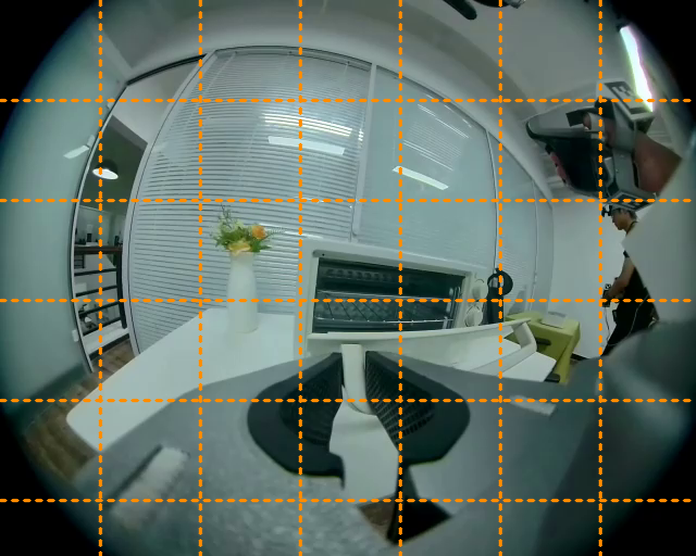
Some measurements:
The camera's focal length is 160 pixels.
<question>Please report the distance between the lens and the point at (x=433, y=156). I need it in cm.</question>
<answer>75.9cm.</answer>
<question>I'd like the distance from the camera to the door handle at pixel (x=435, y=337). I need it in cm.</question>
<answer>13.5cm.</answer>
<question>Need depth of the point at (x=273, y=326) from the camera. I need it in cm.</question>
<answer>51.1cm.</answer>
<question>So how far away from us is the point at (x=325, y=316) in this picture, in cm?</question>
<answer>27.3cm.</answer>
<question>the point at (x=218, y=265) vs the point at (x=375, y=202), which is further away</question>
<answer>The point at (x=375, y=202).</answer>
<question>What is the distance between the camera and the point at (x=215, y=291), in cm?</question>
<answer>56.4cm.</answer>
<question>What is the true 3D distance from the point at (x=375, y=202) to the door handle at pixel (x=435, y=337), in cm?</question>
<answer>69.1cm.</answer>
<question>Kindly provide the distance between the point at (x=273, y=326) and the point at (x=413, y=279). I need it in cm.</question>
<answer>45.9cm.</answer>
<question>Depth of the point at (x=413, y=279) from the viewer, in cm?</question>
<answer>33.5cm.</answer>
